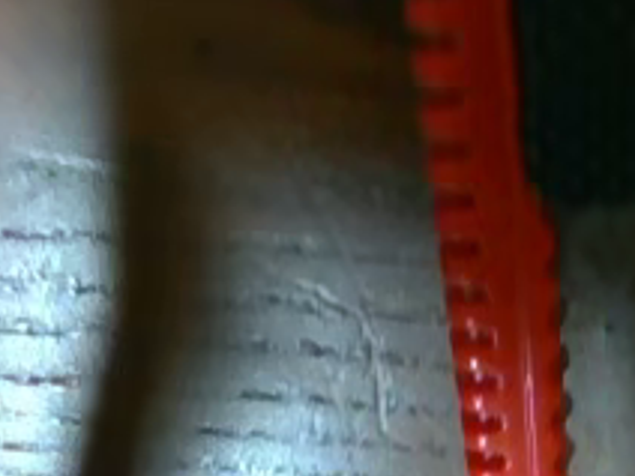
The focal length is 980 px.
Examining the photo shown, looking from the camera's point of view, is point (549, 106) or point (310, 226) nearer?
point (549, 106)

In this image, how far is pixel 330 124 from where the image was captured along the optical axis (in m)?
0.085

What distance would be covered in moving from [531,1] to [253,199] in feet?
0.107

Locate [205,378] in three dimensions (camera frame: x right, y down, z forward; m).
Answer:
(-0.011, 0.014, 0.096)

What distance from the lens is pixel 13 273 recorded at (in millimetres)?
95

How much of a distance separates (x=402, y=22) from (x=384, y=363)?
3.2 centimetres

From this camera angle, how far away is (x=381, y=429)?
0.096 metres

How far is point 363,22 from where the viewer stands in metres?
0.082

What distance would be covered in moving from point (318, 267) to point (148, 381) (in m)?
0.021

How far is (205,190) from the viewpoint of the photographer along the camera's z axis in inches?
3.51

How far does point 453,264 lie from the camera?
0.255ft

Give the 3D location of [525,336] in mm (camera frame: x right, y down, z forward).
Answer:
(17, 8, 79)

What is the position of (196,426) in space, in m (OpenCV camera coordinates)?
(-0.012, 0.019, 0.099)

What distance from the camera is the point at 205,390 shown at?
0.318 feet

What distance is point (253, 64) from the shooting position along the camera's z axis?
0.277 ft

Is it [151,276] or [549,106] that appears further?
[151,276]

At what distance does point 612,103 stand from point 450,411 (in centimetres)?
3.8

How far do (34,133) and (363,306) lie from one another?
32mm

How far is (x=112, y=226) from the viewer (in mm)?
92

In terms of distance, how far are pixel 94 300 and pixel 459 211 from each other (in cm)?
3.8
